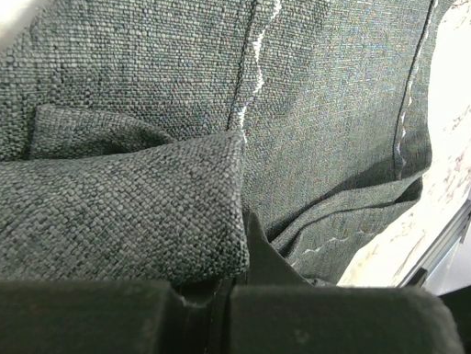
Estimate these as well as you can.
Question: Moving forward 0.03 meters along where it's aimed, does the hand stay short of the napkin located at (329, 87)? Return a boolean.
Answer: true

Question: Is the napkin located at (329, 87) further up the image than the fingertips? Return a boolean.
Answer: true

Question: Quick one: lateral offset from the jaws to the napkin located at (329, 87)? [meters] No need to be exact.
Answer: right: 0.04

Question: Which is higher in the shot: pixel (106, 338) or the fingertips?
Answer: the fingertips

